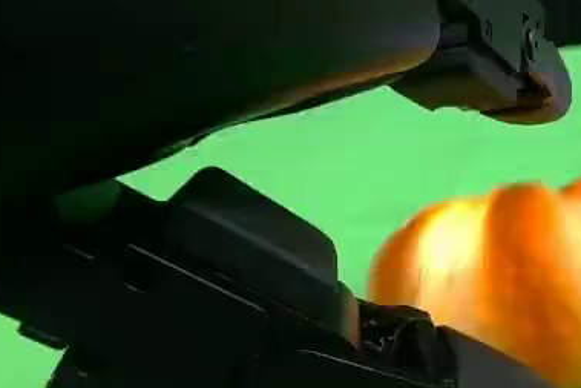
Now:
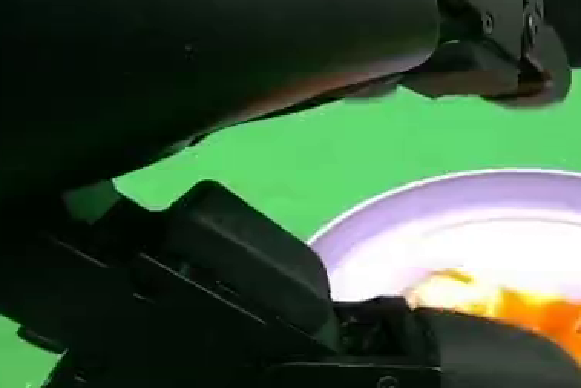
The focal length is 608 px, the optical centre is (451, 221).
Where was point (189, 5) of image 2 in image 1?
on the gripper
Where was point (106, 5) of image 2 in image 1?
on the gripper
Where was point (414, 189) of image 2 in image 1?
out of view
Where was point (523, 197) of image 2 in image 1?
out of view
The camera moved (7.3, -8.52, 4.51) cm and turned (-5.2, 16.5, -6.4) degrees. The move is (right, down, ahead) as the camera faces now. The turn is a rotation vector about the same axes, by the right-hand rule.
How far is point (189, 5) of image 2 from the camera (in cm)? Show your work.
Same point in image 1: it moves with the camera, so can't triangulate
Depth ~ 5.9 cm
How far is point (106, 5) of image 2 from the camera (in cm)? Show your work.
Same point in image 1: it moves with the camera, so can't triangulate
Depth ~ 5.5 cm
